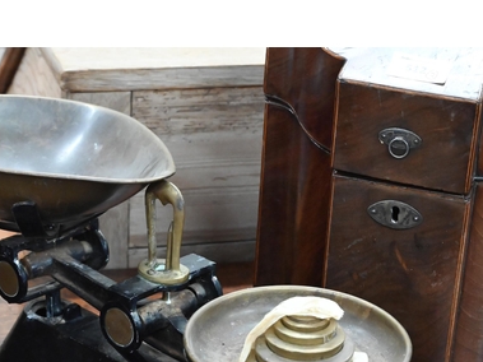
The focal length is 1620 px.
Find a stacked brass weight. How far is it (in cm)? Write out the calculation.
Location: (305, 358)
Opposite edges: (249, 358), (366, 358)
Size in the image = 366 - 249 = 117 px
Physical size ≈ 8.9 cm
Depth = focal length · physical size / size in the image = 1620 · 8.9 / 117 = 123.2 cm
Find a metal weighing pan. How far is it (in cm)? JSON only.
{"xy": [26, 157], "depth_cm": 145.9}
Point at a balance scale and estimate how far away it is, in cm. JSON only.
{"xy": [144, 329], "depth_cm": 131.5}
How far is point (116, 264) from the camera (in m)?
1.708
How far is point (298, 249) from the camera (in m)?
1.503
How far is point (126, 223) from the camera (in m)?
1.682
